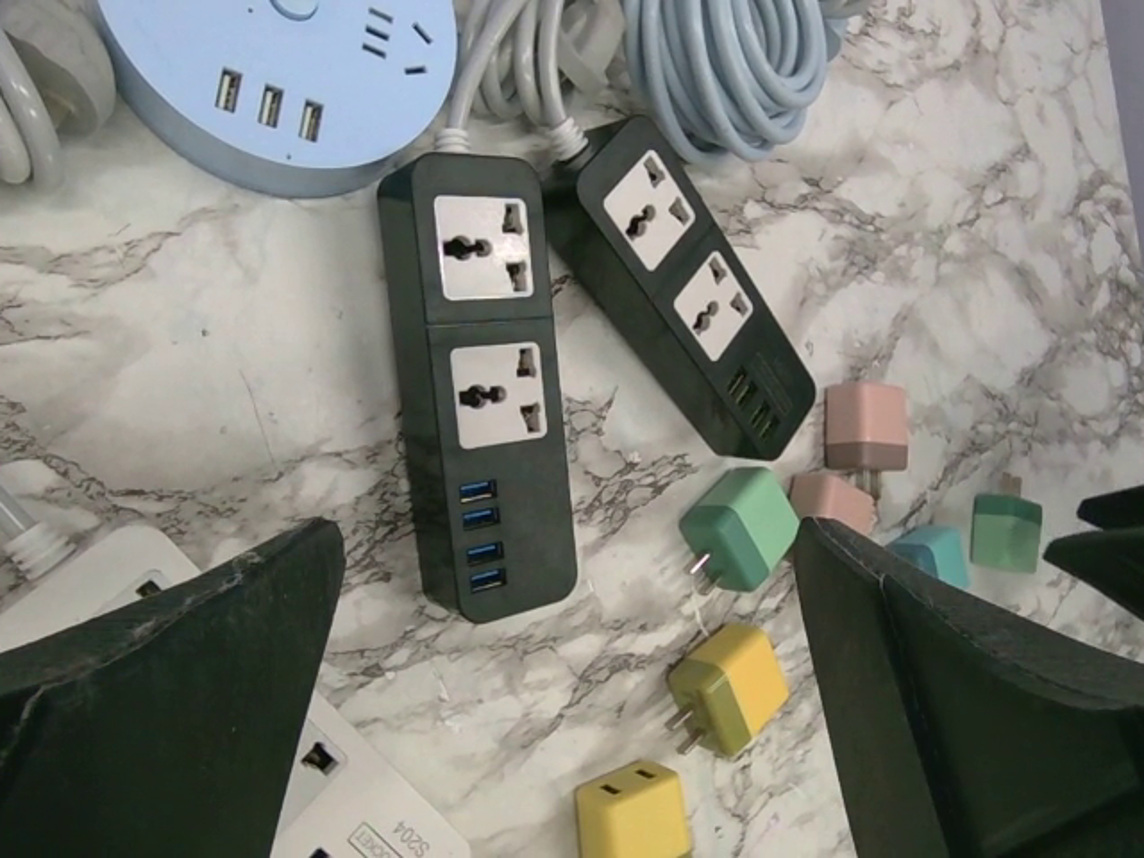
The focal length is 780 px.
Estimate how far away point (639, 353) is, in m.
0.341
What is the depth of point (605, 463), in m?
0.337
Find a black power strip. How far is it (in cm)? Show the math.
Pixel: (462, 206)
Opposite edges: (455, 157), (501, 618)
Apparent size = sqrt((501 - 455)**2 + (618 - 157)**2) = 463 px
Actual size ~ 15.7 cm
Depth = focal length * actual size / apparent size = 780 * 15.7 / 463 = 26.4 cm
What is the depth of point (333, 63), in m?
0.245
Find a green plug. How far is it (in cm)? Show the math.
Pixel: (742, 519)
Opposite edges: (706, 567), (781, 488)
Apparent size = sqrt((781 - 706)**2 + (567 - 488)**2) = 109 px
Actual size ~ 5.1 cm
Depth = focal length * actual size / apparent size = 780 * 5.1 / 109 = 36.5 cm
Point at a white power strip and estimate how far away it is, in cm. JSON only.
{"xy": [358, 814], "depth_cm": 23.9}
